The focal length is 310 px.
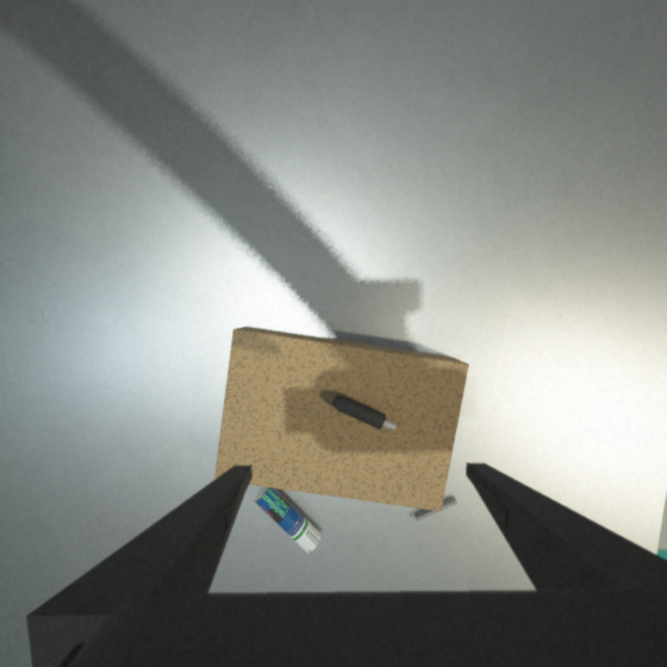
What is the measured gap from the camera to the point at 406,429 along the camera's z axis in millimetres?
237

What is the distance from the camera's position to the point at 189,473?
0.896 feet

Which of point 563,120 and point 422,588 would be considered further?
point 422,588

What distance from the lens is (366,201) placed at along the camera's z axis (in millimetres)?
253

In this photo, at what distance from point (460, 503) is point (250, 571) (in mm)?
202

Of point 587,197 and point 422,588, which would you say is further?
point 422,588

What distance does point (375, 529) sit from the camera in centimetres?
27.9

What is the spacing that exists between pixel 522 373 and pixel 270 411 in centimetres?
21.7

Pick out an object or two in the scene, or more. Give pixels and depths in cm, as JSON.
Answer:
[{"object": "plug", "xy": [362, 412], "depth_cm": 22.3}, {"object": "box", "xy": [329, 442], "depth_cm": 23.8}, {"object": "battery", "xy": [288, 518], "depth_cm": 26.0}]

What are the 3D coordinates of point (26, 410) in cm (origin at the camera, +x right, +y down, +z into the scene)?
(-26.8, 6.7, 26.7)

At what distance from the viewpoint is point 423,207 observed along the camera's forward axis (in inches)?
10.01

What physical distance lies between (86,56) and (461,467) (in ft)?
1.514

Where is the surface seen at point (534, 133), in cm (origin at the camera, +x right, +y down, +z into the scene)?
(16.4, -16.3, 25.0)

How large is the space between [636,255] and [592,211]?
54 mm

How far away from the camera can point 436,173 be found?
9.91 inches

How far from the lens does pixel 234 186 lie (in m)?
0.252

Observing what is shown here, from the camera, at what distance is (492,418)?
0.887 feet
